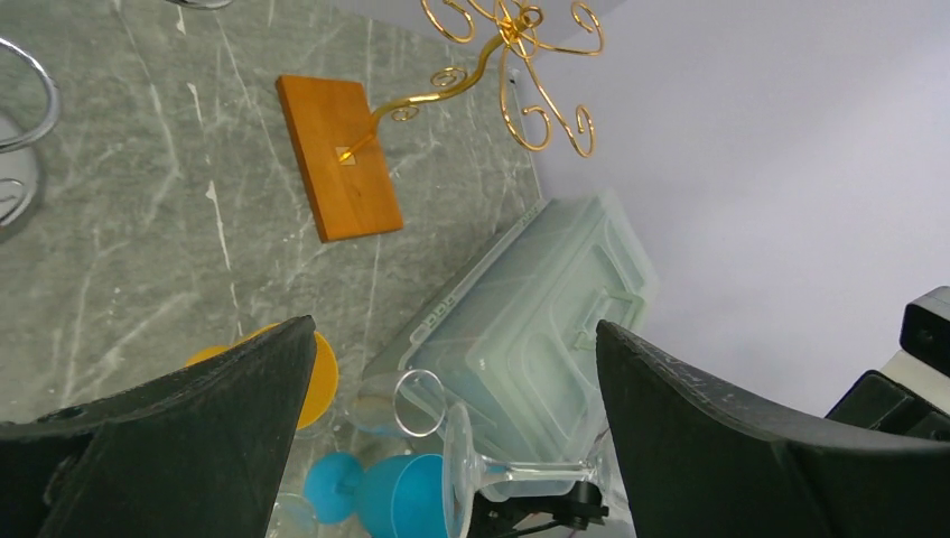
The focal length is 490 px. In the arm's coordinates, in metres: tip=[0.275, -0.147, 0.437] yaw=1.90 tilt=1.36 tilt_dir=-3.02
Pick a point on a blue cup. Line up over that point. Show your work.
Blue cup: pixel (403, 515)
Spot straight below the gripper: (142, 415)
Gap right in the picture ≈ 0.223 m
Gap up in the picture ≈ -0.084 m
Picture right, in the arm's axes = (cos(yaw), sin(yaw)) = (cos(1.90), sin(1.90)) = (-0.323, 0.946)
Picture up, in the arm's axes = (-sin(yaw), cos(yaw)) = (-0.946, -0.323)
Move = gap right * picture right + gap up * picture up = 0.223 * (-0.323, 0.946) + (-0.084) * (-0.946, -0.323) = (0.007, 0.238) m
Target = tip + move = (0.275, -0.147) + (0.007, 0.238) = (0.282, 0.091) m
Length of the move = sqrt(0.007^2 + 0.238^2) = 0.238 m
Already lined up (within 0.02 m)? 0.238 >= 0.02, so no
